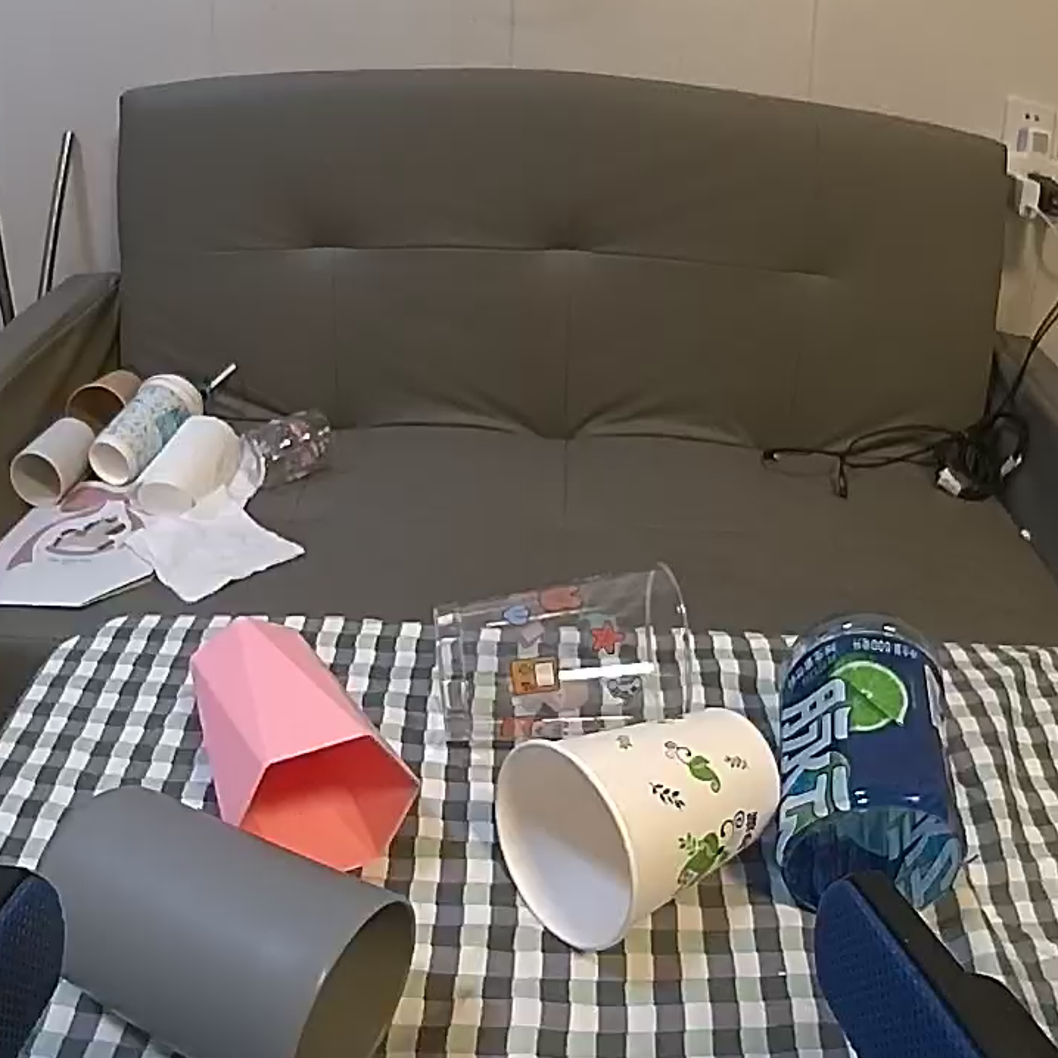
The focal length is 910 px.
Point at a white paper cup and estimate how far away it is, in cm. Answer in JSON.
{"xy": [625, 817], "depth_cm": 25.9}
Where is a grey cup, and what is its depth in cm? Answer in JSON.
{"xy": [265, 962], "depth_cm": 21.4}
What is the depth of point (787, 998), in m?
0.271
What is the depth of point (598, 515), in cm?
94.1
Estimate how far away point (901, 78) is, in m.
0.935
